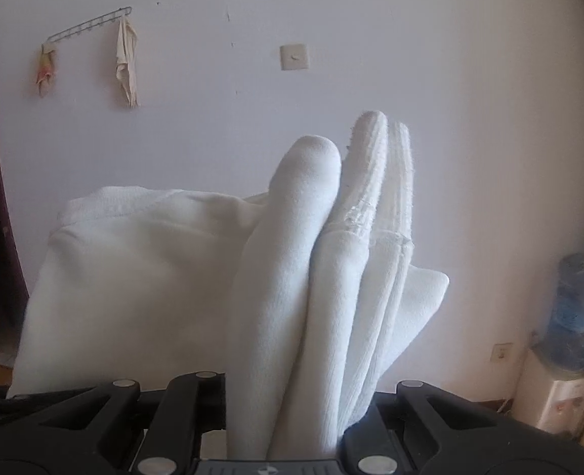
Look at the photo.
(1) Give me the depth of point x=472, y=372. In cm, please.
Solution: It's roughly 129.4 centimetres from the lens.
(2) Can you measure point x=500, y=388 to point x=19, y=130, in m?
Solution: Approximately 2.320 metres.
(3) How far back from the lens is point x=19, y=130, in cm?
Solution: It's roughly 129.3 centimetres from the lens.
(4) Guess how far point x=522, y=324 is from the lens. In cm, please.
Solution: 121.3 centimetres from the camera.
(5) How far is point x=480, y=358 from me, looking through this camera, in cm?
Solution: Around 127.4 centimetres.
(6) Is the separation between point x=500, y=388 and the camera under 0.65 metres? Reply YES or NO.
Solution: NO
